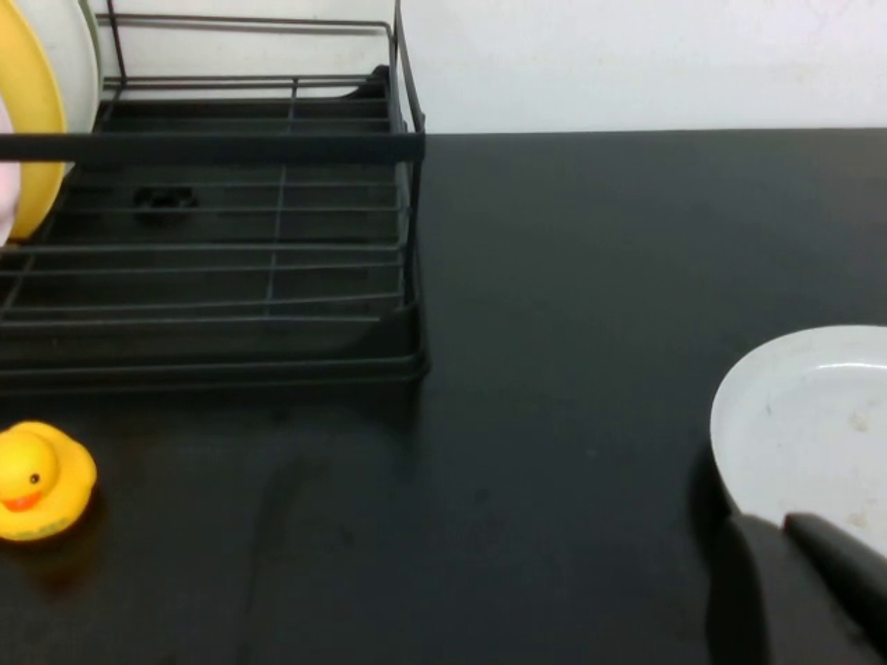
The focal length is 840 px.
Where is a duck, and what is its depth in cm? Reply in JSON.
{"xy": [47, 471], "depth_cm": 34.2}
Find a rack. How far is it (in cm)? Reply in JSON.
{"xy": [226, 238], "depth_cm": 52.5}
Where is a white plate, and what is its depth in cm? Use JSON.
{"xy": [798, 412], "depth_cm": 43.2}
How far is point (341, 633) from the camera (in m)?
0.333
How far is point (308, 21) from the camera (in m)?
0.665
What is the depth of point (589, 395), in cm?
44.6
